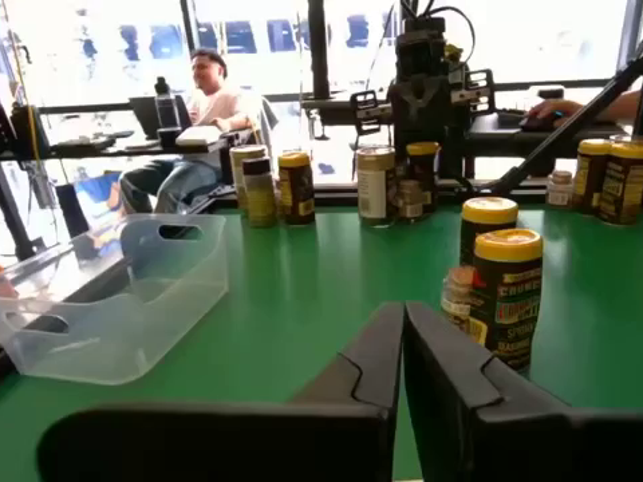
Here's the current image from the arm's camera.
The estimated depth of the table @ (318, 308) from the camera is 44.8 cm.
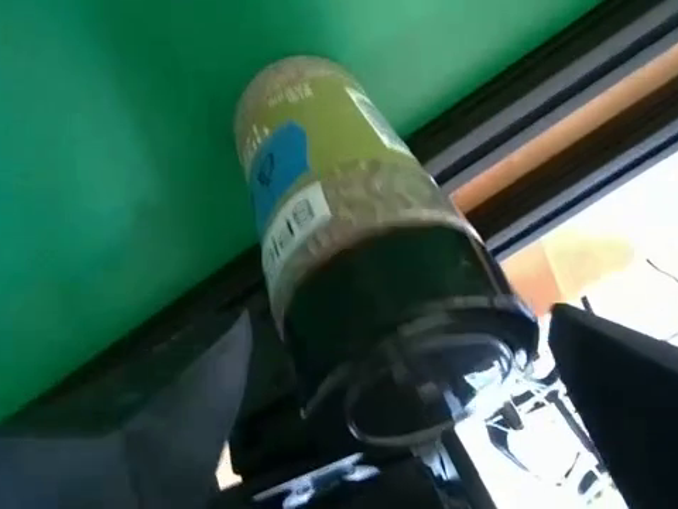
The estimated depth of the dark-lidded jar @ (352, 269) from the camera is 7.8 cm.
